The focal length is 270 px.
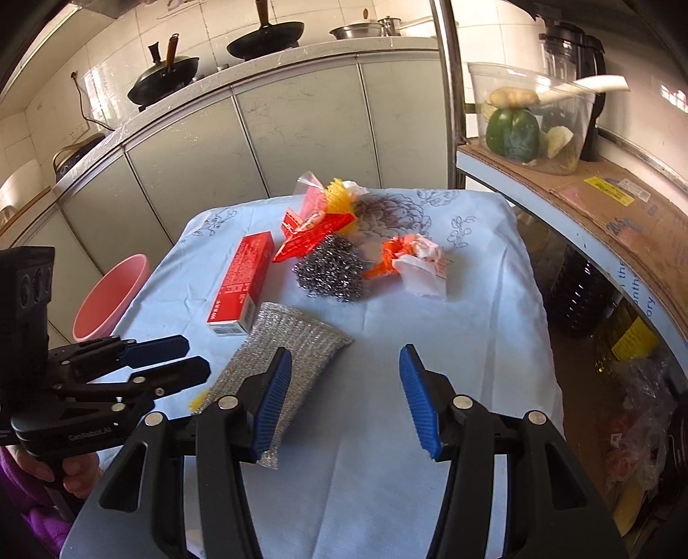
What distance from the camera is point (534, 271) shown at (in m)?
0.517

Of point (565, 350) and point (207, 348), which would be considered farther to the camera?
point (565, 350)

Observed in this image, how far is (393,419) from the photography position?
16.1 cm

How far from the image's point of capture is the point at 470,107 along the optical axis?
0.365 meters

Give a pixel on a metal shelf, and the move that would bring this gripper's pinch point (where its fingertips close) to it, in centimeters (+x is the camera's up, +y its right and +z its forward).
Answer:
(558,185), offset (17.3, 29.5, 12.9)

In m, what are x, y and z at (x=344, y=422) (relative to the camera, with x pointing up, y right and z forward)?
(-0.095, 0.000, 0.166)

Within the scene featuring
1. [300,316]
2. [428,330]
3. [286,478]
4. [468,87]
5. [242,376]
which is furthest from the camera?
[468,87]

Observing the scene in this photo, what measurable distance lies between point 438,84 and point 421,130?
0.670ft

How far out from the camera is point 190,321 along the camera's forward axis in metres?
0.268

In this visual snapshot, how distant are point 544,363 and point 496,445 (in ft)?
0.454

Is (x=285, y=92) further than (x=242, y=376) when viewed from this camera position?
Yes

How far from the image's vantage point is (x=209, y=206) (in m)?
0.781

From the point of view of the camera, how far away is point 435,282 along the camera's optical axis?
0.209m

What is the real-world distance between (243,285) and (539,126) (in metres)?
0.451

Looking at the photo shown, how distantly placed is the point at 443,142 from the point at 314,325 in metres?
0.968

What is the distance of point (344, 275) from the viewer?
0.230 meters

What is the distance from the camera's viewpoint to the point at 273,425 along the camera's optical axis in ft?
0.271

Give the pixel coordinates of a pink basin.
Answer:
[111,296]

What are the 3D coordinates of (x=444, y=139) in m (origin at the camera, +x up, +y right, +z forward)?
(0.564, 0.388, 0.869)
